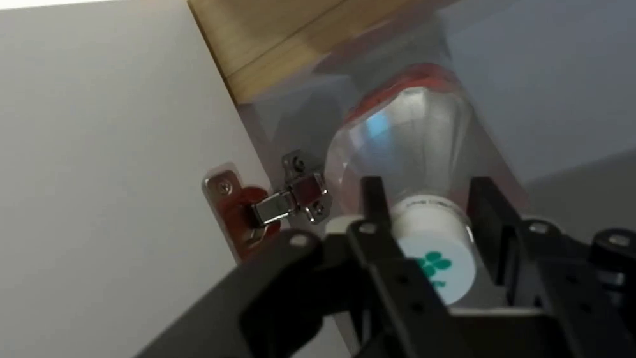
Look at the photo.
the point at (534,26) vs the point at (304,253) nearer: the point at (304,253)
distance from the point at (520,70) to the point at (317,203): 10.4 inches
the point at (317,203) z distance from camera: 11.8 inches
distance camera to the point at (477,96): 18.1 inches
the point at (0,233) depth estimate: 6.9 inches
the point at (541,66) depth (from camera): 16.6 inches
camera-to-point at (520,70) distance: 17.0 inches
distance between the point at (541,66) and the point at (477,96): 2.6 inches
